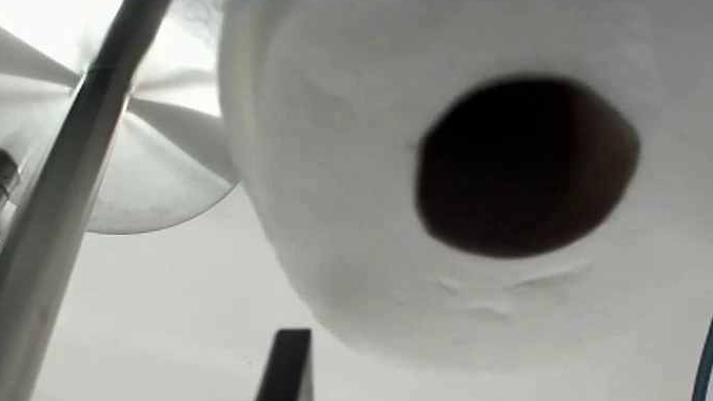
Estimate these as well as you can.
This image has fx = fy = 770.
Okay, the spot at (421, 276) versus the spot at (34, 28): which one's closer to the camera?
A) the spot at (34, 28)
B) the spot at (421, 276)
B) the spot at (421, 276)
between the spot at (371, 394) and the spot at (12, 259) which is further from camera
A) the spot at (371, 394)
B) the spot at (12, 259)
A) the spot at (371, 394)
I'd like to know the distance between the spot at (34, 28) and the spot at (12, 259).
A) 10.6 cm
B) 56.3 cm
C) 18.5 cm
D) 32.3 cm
C) 18.5 cm
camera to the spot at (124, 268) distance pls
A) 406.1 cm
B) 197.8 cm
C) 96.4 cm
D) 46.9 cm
D) 46.9 cm
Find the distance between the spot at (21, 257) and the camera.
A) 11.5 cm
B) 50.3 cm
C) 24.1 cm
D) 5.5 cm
C) 24.1 cm
